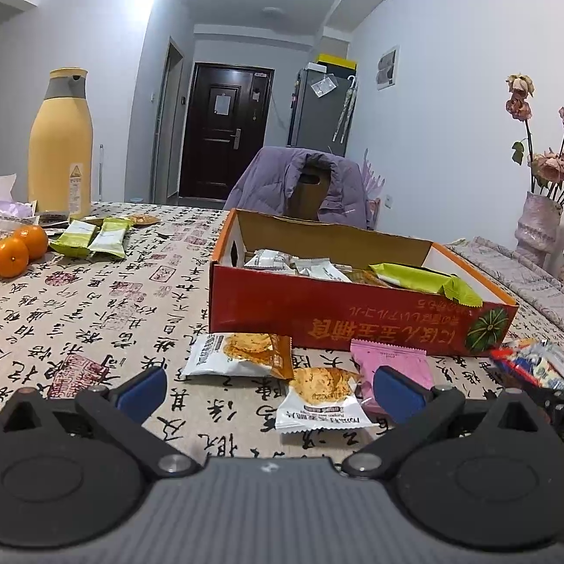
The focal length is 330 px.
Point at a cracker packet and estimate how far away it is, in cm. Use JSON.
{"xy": [257, 355], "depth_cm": 23.9}
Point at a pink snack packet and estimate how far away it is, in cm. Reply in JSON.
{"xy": [371, 355], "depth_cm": 26.0}
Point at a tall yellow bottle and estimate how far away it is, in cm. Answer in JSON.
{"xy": [60, 161], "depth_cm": 47.4}
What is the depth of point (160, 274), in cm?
38.9
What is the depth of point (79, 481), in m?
0.046
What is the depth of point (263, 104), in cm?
426.4
